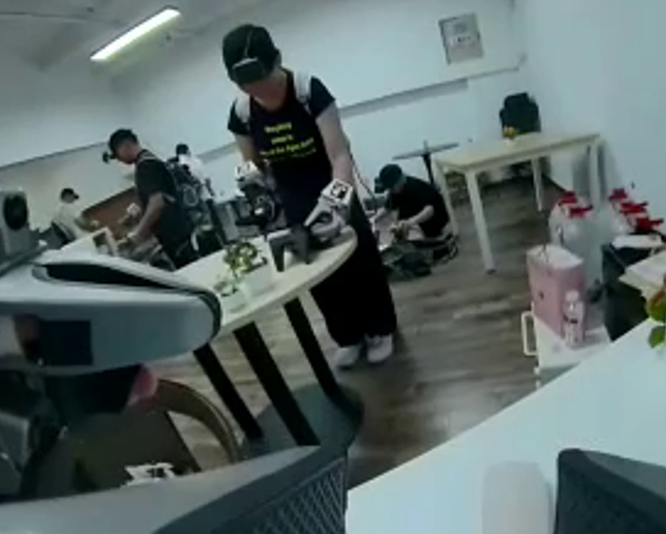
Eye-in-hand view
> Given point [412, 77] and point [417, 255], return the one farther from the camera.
Point [412, 77]
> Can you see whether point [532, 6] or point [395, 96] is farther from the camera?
Point [395, 96]
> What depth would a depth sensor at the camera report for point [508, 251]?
~2.52 m
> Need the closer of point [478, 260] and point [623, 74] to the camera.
Point [623, 74]
